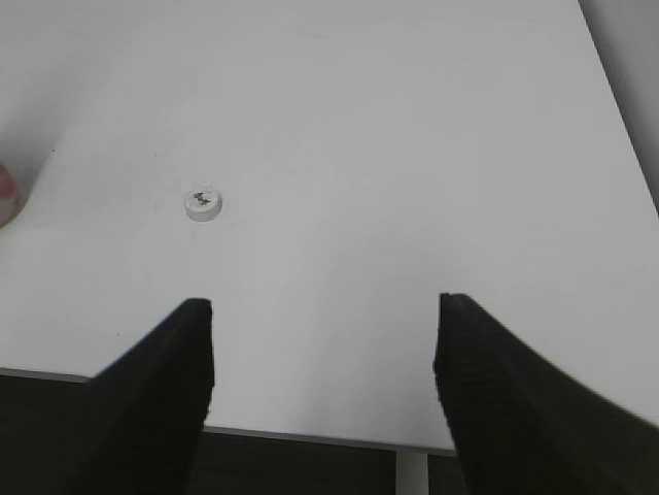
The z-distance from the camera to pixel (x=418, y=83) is 522mm.
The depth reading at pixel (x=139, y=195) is 436mm.
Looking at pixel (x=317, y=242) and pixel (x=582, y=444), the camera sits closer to pixel (x=582, y=444).
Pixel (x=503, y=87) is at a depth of 519mm.
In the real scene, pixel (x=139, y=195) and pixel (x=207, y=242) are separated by 80mm, point to point.
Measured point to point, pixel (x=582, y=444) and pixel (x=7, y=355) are 392mm apart.
